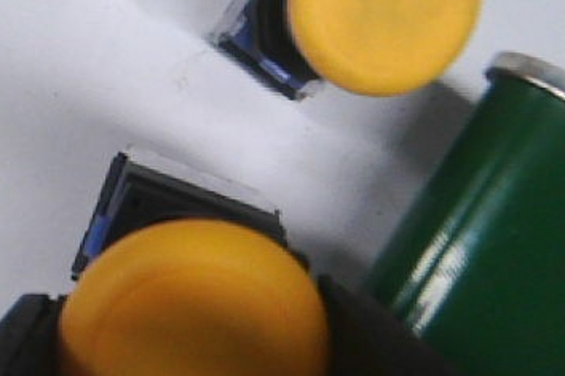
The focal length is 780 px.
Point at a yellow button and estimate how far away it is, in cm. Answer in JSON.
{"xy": [193, 352], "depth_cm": 11.0}
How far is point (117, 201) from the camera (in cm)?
15.1
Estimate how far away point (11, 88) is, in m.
0.214
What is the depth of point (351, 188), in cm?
23.4
